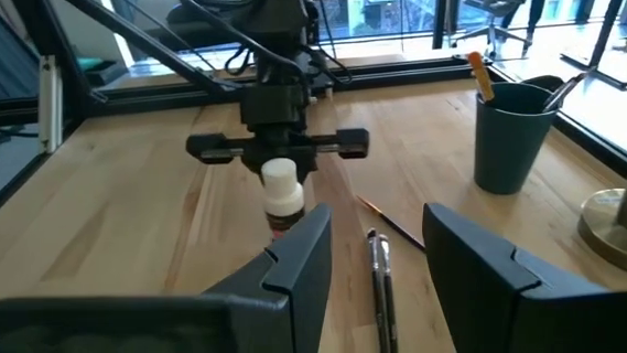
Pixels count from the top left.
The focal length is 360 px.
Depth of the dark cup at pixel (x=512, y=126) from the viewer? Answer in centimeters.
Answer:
approximately 34.4 centimeters
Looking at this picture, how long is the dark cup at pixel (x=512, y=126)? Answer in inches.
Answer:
approximately 4.8 inches
